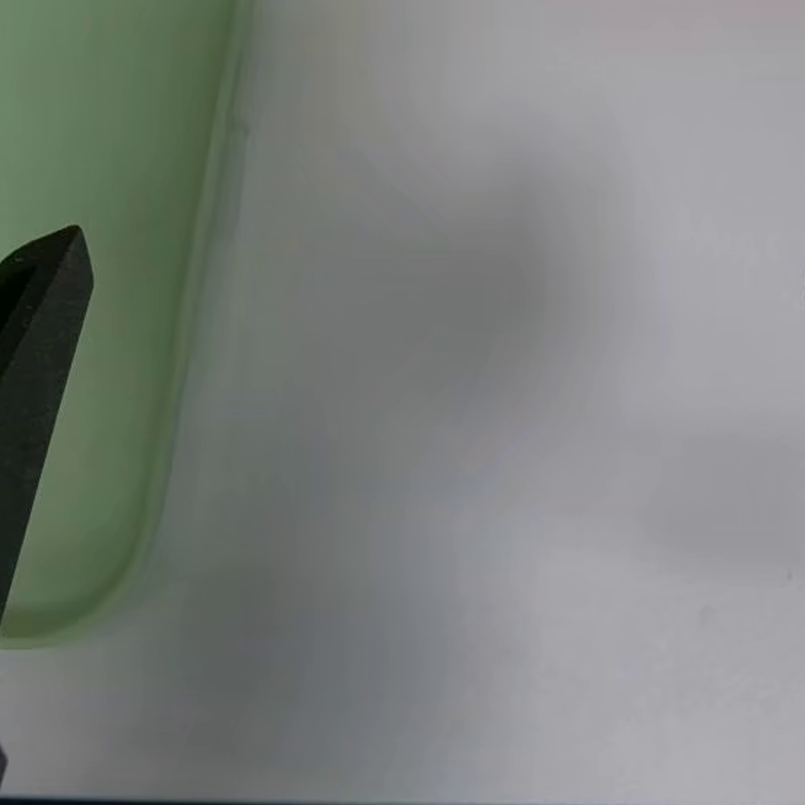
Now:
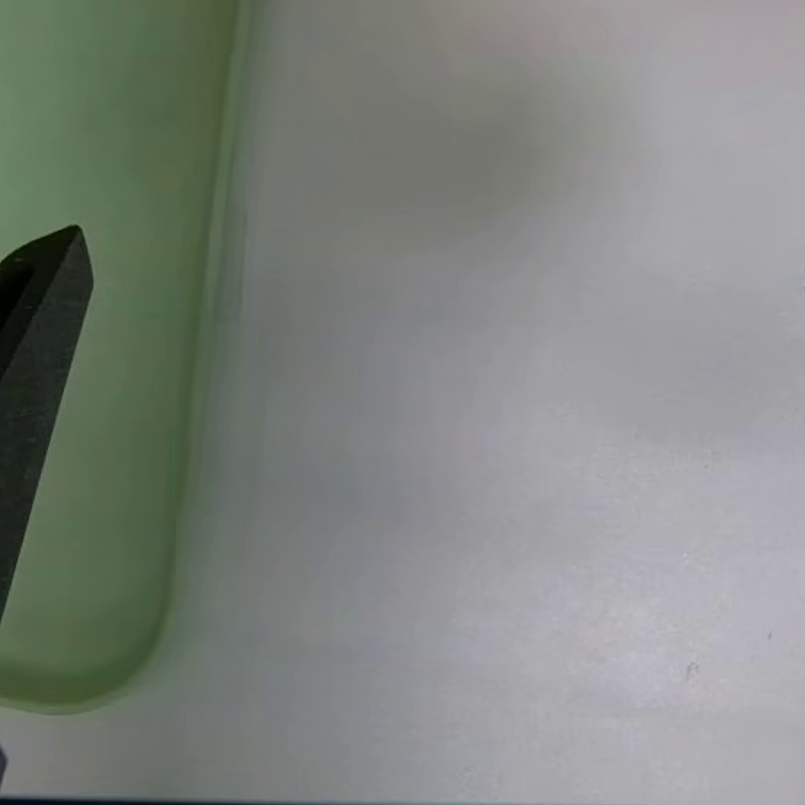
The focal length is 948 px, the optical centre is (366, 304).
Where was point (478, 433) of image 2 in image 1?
[482, 357]
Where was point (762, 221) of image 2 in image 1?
[772, 148]
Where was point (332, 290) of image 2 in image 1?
[335, 208]
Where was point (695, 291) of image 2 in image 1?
[705, 216]
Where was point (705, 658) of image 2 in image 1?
[722, 605]
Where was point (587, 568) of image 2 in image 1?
[596, 503]
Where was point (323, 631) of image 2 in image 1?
[312, 570]
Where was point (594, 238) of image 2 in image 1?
[603, 160]
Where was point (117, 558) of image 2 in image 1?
[94, 486]
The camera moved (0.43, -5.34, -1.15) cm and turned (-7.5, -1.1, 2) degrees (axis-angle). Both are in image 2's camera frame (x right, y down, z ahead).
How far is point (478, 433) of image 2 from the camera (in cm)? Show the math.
Same point in image 1: (482, 357)
Lens distortion: small
With the camera's turn undone = (482, 357) rotated by (7.5, 1.1, -2) degrees = (500, 228)
Disparity in y = 228 − 433 = -205 px
Pixels from centre = 228 − 304 = -76 px
Depth = (focal length × move down − pixels from centre × move ahead) / disparity = (948 × (-5.34) − (-76) × (-1.15)) / (-205) = (-5062.32 − 87.4) / (-205) = -5149.72 / (-205) = 25.1 cm
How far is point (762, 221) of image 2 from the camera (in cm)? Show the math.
Same point in image 1: (772, 148)
Lens distortion: small
With the camera's turn undone = (772, 148) rotated by (7.5, 1.1, -2) degrees = (799, 0)
Disparity in y = 0 − 221 = -221 px
Pixels from centre = 0 − 304 = -304 px
Depth = (focal length × move down − pixels from centre × move ahead) / disparity = (948 × (-5.34) − (-304) × (-1.15)) / (-221) = (-5062.32 − 349.6) / (-221) = -5411.92 / (-221) = 24.5 cm
